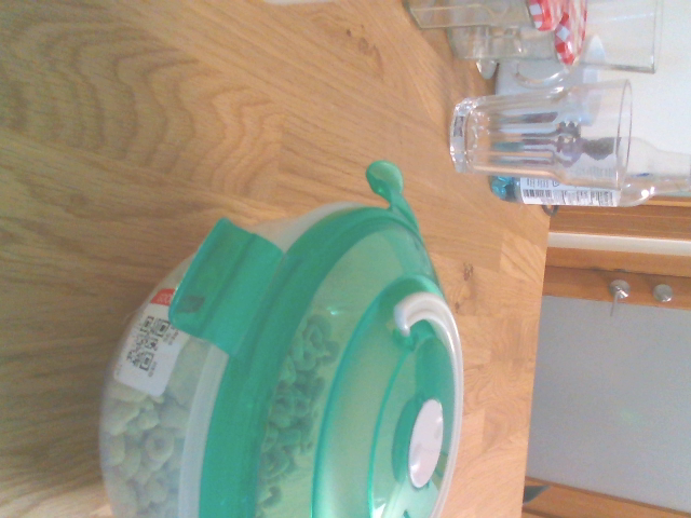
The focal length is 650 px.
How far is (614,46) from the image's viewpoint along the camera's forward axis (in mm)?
532

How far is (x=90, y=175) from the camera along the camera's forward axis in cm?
24.2

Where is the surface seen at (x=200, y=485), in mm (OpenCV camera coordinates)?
(-39, 61, 173)

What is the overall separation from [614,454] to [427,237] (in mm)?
2045

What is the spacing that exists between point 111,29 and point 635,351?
2.32 metres

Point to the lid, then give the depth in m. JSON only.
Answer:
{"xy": [356, 378], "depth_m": 0.184}

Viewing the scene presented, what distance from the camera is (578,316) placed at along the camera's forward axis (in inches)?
92.70

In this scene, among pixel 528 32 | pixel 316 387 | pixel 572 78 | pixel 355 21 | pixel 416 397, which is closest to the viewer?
pixel 316 387

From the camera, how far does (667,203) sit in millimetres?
1986

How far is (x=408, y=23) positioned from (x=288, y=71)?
0.15 m

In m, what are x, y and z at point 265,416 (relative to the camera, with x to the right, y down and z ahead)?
(-0.021, 0.042, 0.170)

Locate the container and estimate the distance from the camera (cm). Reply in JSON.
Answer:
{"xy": [146, 438], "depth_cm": 19.6}

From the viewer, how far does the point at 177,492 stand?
182mm

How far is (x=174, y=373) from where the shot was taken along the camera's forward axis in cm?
19.4

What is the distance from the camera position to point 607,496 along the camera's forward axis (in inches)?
87.58

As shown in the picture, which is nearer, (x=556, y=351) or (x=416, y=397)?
(x=416, y=397)

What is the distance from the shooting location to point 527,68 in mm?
571

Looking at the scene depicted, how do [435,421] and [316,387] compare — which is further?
[435,421]

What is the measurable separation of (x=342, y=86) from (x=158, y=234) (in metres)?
0.17
